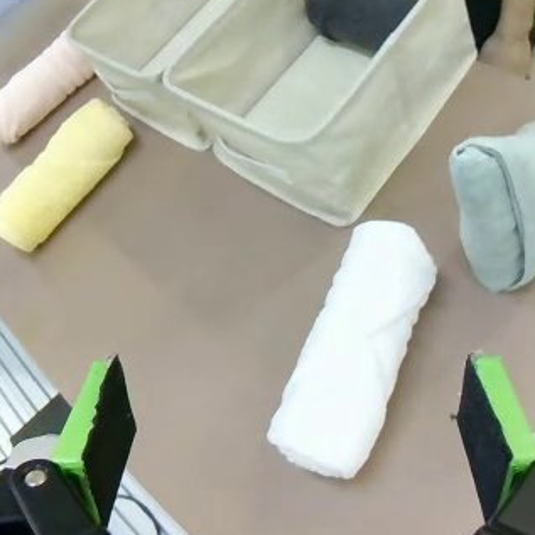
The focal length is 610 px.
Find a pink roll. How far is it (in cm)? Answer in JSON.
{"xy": [48, 81], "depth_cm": 87.2}
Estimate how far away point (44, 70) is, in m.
0.87
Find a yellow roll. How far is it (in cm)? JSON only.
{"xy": [91, 140], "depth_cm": 75.0}
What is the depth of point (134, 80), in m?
0.68
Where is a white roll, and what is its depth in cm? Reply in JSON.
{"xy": [333, 412], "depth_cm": 46.5}
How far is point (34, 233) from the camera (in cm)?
74.0
